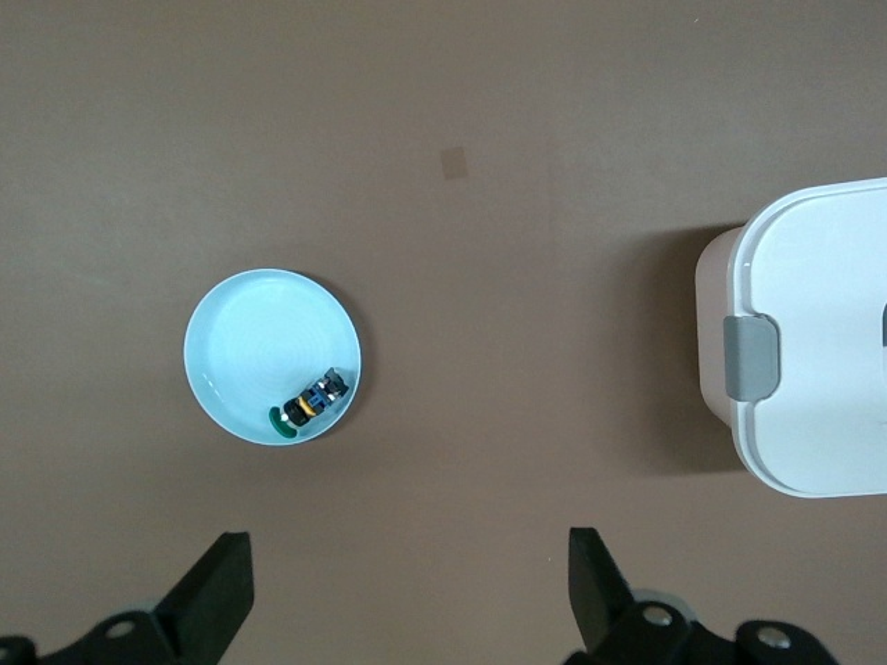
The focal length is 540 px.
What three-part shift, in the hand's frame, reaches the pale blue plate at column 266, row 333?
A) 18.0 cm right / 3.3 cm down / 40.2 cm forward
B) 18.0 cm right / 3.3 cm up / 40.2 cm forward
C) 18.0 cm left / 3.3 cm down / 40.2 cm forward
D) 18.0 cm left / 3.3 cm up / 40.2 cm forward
D)
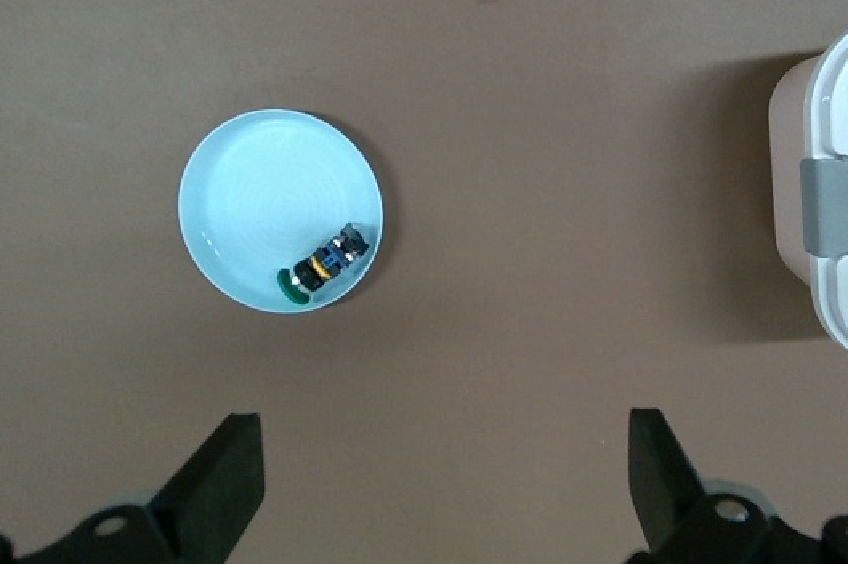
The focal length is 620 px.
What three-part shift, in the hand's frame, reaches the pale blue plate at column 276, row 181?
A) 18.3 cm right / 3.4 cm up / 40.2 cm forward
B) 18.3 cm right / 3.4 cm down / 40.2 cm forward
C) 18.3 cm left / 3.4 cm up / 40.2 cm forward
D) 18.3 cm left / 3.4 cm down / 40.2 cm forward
C)
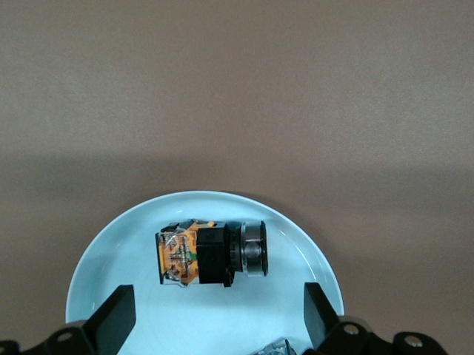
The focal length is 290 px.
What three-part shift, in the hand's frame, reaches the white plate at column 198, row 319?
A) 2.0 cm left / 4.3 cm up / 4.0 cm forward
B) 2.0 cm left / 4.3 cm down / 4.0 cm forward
B)
